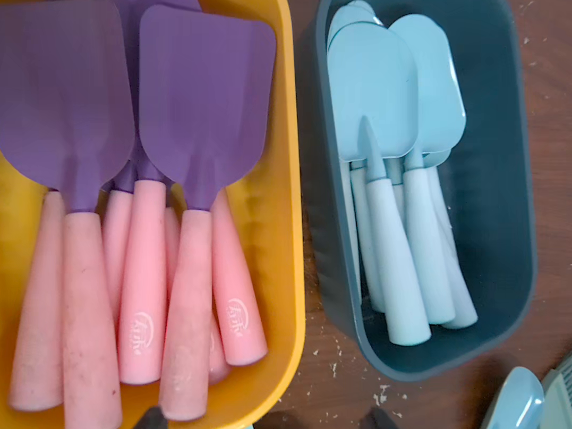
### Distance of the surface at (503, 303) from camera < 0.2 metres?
No.

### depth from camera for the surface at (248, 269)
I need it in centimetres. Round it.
About 22 centimetres.

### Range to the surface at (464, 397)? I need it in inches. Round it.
I'd say 14 inches.

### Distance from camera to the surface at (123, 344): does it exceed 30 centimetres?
No.

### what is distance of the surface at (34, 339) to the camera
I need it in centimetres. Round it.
Somewhere near 17 centimetres.

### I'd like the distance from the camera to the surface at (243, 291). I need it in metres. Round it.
Estimated at 0.21 metres.

